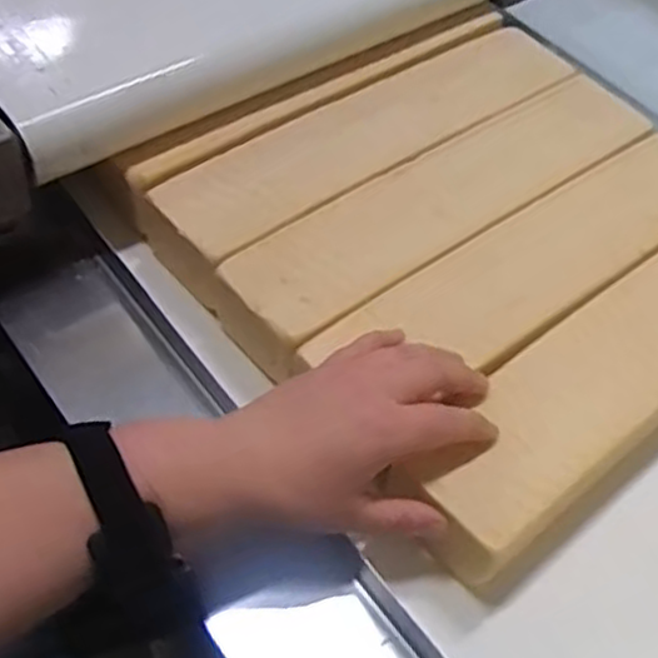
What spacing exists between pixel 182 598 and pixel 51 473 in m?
0.09

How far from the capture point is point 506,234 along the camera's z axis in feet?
1.85

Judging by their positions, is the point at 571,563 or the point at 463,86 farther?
the point at 463,86

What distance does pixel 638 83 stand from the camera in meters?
1.18

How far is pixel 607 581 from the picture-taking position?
0.48 meters

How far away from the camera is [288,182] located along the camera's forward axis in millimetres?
567

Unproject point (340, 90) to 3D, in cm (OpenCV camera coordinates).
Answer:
(0.9, -17.5, 63.9)

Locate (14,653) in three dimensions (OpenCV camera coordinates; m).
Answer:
(-0.145, 0.149, 0.391)

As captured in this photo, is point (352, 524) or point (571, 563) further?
point (571, 563)

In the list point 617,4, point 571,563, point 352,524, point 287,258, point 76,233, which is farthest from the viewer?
point 617,4

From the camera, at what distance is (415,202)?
57.5 cm

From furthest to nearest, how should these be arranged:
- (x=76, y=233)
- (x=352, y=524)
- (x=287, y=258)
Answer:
(x=76, y=233)
(x=287, y=258)
(x=352, y=524)

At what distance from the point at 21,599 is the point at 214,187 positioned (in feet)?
0.95

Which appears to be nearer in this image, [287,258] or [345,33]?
[287,258]

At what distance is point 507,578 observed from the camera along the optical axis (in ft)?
1.54

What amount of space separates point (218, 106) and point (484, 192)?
193mm

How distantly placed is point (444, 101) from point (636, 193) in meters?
0.15

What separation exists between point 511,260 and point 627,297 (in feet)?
0.24

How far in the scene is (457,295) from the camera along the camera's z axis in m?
0.53

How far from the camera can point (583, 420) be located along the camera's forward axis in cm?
47.7

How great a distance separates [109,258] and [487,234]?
0.25 meters

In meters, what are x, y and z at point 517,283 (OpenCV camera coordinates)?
(0.116, -0.028, 0.532)

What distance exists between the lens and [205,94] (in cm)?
58.9
